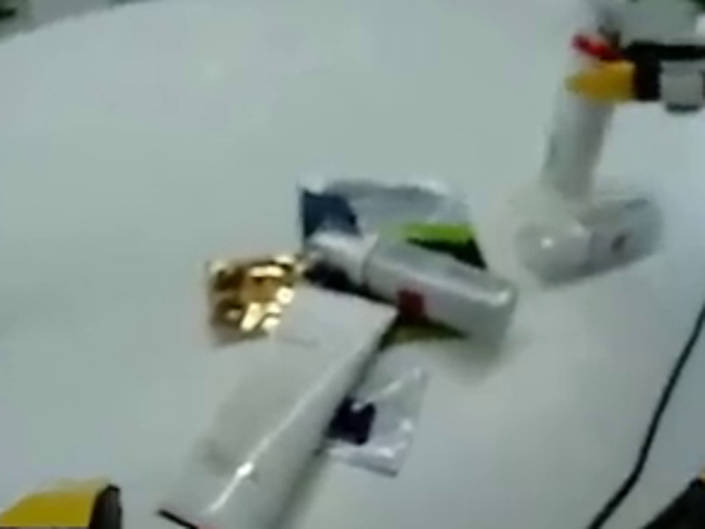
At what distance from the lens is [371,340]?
0.263 m

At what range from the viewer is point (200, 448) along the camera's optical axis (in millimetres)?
201

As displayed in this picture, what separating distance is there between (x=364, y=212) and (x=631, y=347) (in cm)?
20.1

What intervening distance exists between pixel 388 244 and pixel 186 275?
0.432 ft

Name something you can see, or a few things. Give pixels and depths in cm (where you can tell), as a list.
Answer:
- white bottle [412, 282]: 27.4 cm
- black cable [665, 397]
- sachet [393, 210]: 36.5 cm
- long white tube [268, 446]: 20.4 cm
- white jar [593, 236]: 31.2 cm
- small flat packet [376, 414]: 24.4 cm

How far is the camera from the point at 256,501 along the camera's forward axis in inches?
7.33

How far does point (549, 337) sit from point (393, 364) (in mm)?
96

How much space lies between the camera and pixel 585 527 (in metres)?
0.196

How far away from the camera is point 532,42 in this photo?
2.419 ft

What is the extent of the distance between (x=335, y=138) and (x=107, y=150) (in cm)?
21.9

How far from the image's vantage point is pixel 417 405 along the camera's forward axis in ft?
0.820

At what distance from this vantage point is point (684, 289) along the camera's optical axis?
316 mm

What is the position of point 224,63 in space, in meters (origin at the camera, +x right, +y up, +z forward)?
(-0.165, 0.255, 0.603)

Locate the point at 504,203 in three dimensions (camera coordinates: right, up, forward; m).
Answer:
(0.118, 0.048, 0.386)

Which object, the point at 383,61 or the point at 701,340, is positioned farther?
the point at 383,61

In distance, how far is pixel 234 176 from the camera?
1.322 ft

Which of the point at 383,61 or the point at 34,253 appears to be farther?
the point at 383,61

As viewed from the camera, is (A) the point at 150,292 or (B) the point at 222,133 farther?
(B) the point at 222,133
